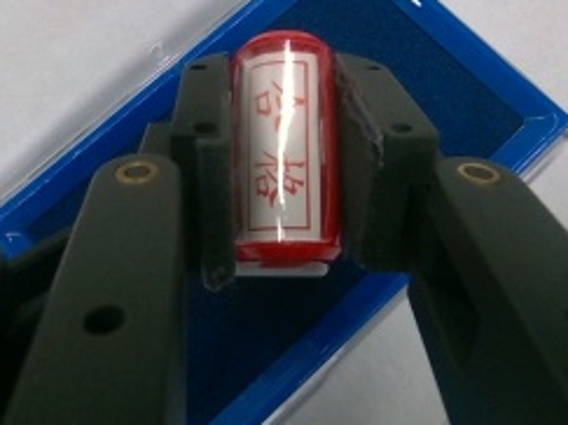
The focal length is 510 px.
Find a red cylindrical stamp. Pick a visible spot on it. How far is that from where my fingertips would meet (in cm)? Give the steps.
Where the fingertips would meet: at (268, 125), depth ≈ 10.8 cm
Red cylindrical stamp: at (284, 61), depth ≈ 10.4 cm
Ahead = object depth − fingertip depth = 10.4 − 10.8 = -0.4 cm
Right of the fingertips ≈ 0.3 cm
Down from the fingertips ≈ -1.3 cm
Straight-line distance = √(ahead² + right² + down²) = √((-0.4)² + 0.3² + (-1.3)²) = 1.4 cm
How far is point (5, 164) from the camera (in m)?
0.151
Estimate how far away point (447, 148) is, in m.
0.130
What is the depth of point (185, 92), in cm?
9.8
